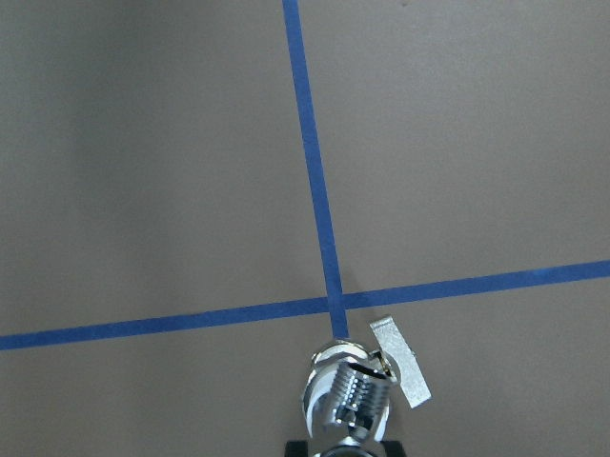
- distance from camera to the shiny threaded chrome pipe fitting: 15.3 centimeters
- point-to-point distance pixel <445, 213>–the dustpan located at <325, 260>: Dustpan not visible
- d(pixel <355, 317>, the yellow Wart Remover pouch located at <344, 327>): No yellow Wart Remover pouch in view
